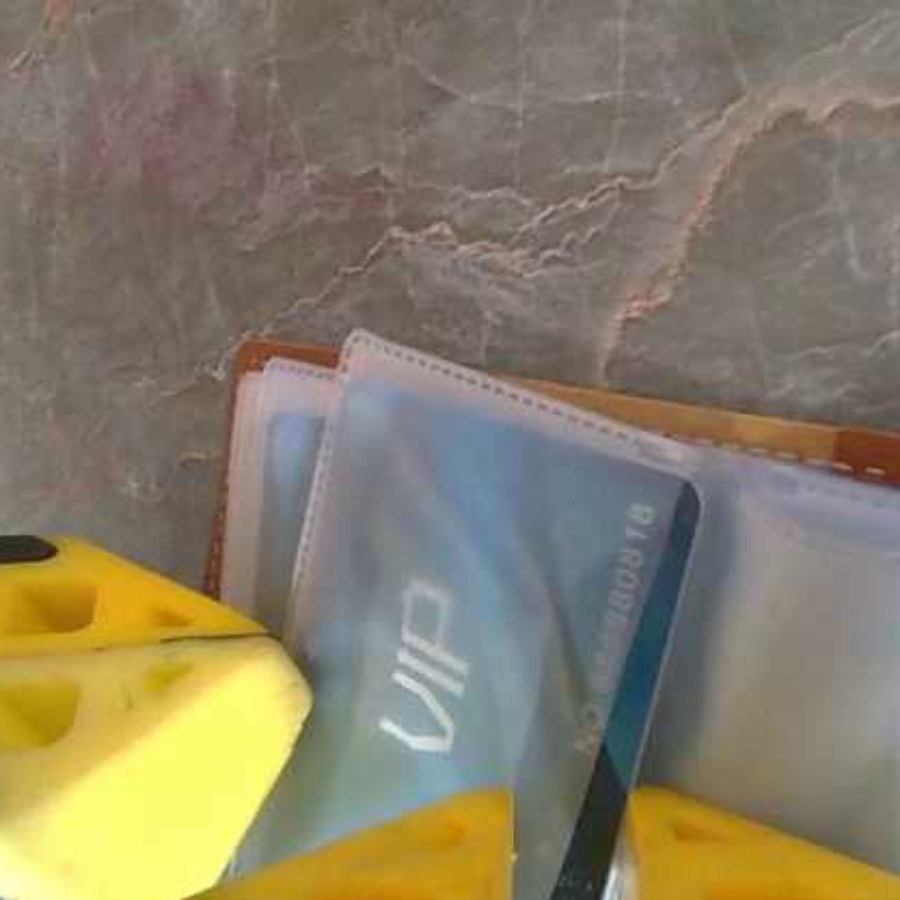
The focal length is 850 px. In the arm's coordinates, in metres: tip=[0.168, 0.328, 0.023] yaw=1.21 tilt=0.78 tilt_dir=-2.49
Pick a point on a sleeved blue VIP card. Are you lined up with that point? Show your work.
Sleeved blue VIP card: pixel (493, 605)
Going straight down, the gripper lands at: (569, 828)
Gap right in the image ≈ -0.008 m
Gap up in the image ≈ 0.025 m
Image right, in the arm's axes = (cos(yaw), sin(yaw)) = (cos(1.21), sin(1.21)) = (0.353, 0.936)
Image up, in the arm's axes = (-sin(yaw), cos(yaw)) = (-0.936, 0.353)
Move = gap right × image right + gap up × image up = -0.008 × (0.353, 0.936) + 0.025 × (-0.936, 0.353) = (-0.026, 0.001) m
New position = tip + move = (0.168, 0.328) + (-0.026, 0.001) = (0.142, 0.329) m
Length of the move = √((-0.026)² + 0.001²) = 0.026 m
Lined up (within 0.02 m)? 0.026 ≥ 0.02, so no
